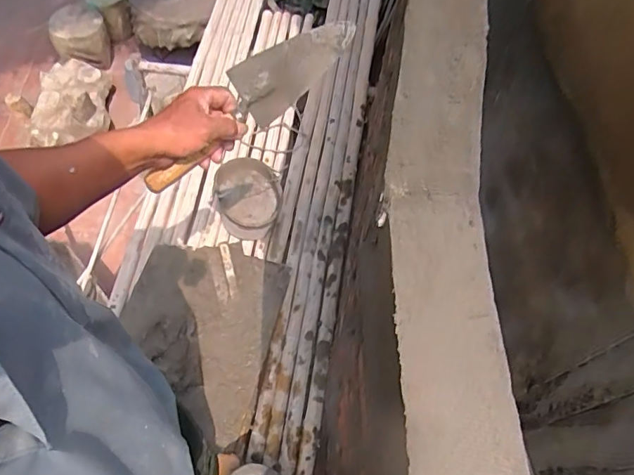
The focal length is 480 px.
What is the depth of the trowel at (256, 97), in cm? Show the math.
Edges: (145, 185), (350, 21)
Real size ≈ 33.9 cm
Size in pixels = √((350 - 145)² + (185 - 21)²) = 263 px
Distance = focal length · real size / size in pixels = 480 · 33.9 / 263 = 61.9 cm
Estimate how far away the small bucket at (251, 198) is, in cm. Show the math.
Edges: (247, 157), (247, 240)
Real size ≈ 28.8 cm
Size in pixels = 240 - 157 = 83 px
Distance = focal length · real size / size in pixels = 480 · 28.8 / 83 = 166.6 cm
